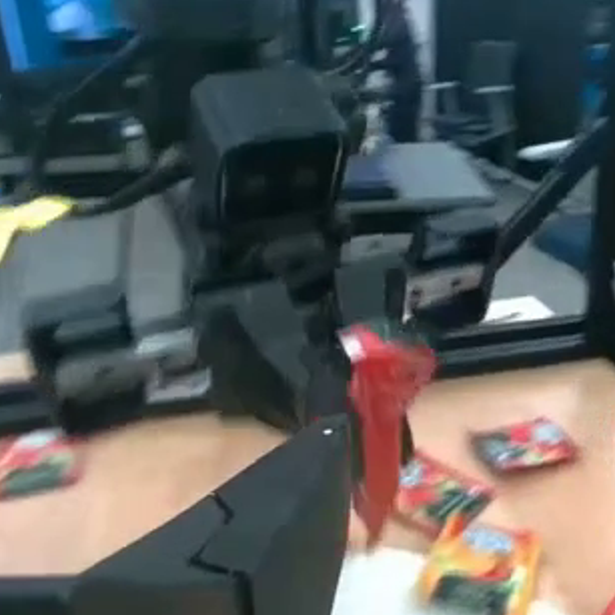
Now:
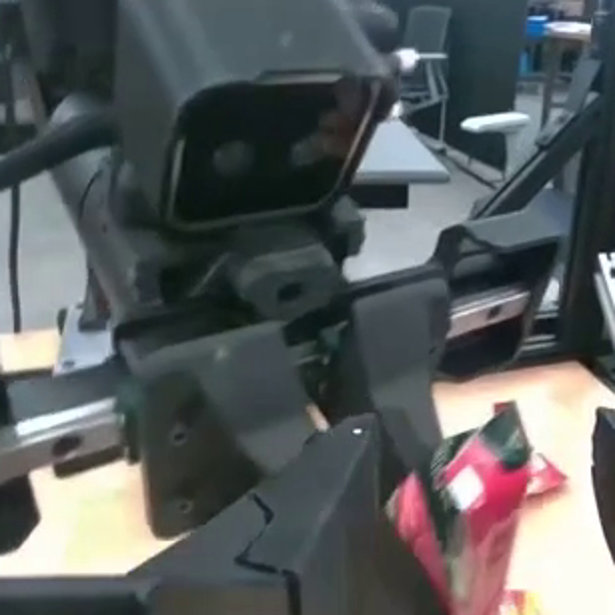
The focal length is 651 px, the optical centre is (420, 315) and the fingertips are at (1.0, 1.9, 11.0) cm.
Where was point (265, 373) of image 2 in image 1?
[274, 309]
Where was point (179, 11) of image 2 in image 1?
[222, 101]
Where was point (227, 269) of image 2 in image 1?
[259, 252]
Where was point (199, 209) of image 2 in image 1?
[239, 216]
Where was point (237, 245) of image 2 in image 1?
[263, 237]
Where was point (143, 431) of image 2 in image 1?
[207, 349]
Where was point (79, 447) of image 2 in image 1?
[172, 362]
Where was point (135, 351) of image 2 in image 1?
[201, 299]
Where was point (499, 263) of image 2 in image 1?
[459, 248]
